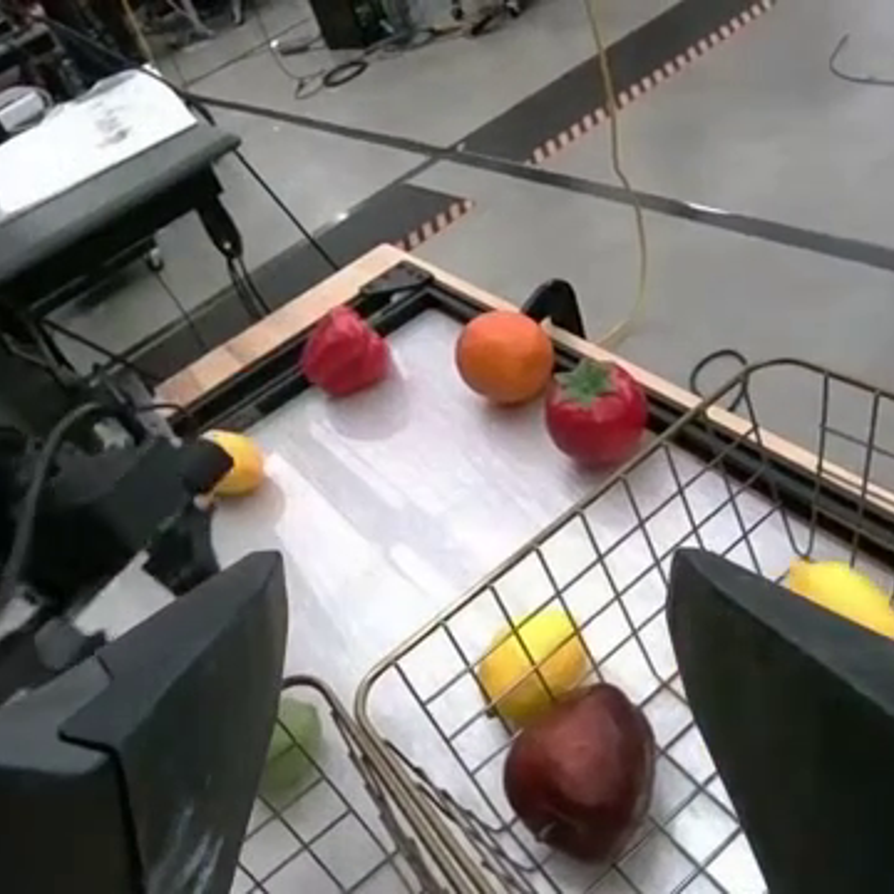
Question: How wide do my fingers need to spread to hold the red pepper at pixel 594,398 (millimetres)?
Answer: Around 67 mm, I'd say.

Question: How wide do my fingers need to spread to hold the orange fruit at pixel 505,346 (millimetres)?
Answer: Around 75 mm, I'd say.

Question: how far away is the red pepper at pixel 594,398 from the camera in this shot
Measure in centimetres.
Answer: Close to 55.2 cm.

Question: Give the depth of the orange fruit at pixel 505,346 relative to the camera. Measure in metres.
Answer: That's 0.634 m.

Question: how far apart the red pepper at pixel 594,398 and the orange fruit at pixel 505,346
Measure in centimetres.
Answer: Just about 10.7 cm.

